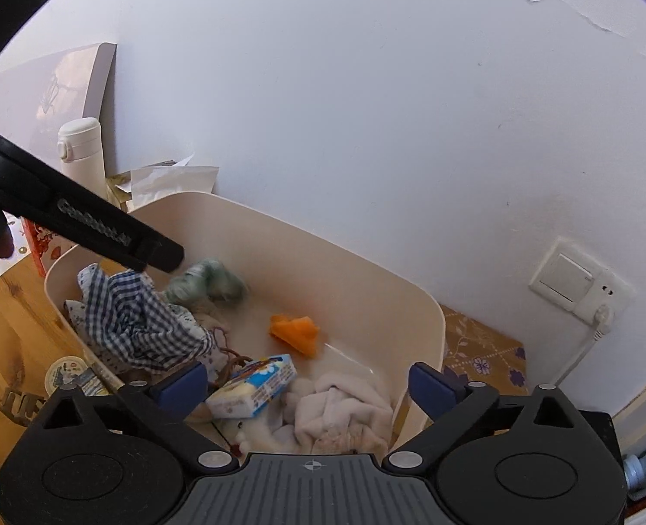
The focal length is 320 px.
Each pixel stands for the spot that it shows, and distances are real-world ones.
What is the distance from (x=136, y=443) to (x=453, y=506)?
6.4 cm

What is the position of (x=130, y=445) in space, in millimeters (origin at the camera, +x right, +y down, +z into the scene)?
(-41, 38, 51)

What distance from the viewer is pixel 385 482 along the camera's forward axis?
0.155ft

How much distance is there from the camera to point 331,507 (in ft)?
0.136

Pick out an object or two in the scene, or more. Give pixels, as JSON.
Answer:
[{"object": "pale towel", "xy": [341, 407]}, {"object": "small carton", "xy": [254, 385]}]

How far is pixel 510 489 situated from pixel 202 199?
1.119 feet

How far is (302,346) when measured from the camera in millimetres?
307

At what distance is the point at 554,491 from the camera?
3.5cm

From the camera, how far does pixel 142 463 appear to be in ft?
0.151

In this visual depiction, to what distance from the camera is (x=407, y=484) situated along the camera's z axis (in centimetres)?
4.6

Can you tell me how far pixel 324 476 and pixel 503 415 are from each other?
0.056 metres

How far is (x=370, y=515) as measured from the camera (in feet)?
0.128

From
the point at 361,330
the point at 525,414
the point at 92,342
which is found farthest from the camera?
the point at 361,330

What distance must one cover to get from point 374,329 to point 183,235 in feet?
0.748

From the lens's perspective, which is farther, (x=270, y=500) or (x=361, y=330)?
(x=361, y=330)

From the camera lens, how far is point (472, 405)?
73 millimetres

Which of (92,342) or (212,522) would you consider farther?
(92,342)

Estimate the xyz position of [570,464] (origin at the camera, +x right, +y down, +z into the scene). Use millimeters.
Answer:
(51, 39, 41)
